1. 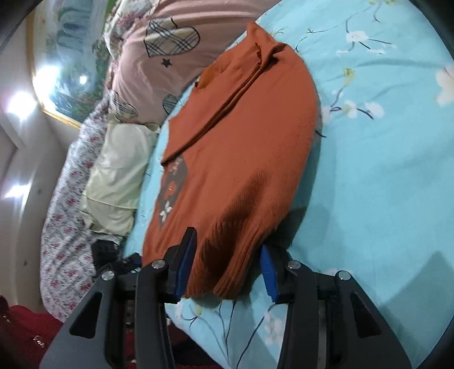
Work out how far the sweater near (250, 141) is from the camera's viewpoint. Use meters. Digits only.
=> 0.193
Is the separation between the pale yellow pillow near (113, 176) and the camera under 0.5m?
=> no
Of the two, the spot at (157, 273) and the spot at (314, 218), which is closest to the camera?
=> spot at (157, 273)
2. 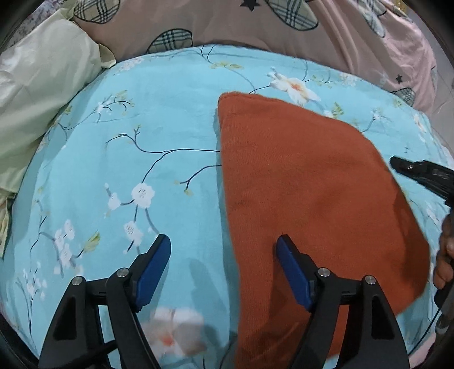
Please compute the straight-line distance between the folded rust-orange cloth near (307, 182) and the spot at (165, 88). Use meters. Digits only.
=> 0.272
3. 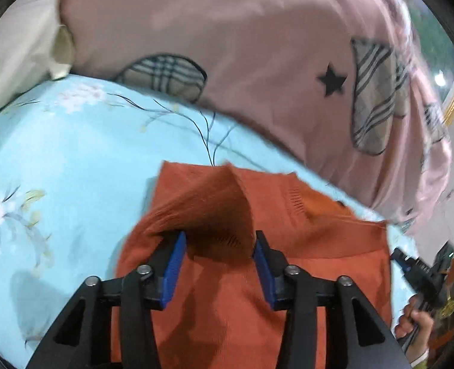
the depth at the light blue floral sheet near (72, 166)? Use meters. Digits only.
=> 0.118
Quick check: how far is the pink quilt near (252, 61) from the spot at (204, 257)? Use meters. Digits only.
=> 0.190
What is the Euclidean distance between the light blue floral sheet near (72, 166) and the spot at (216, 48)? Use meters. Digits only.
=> 0.177
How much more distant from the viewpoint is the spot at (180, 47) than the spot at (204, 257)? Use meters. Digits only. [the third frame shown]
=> 0.023
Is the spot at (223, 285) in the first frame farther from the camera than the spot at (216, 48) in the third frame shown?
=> no
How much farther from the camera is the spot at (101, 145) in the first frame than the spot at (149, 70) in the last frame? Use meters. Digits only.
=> 0.574
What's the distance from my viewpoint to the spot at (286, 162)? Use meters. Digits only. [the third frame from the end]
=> 0.103
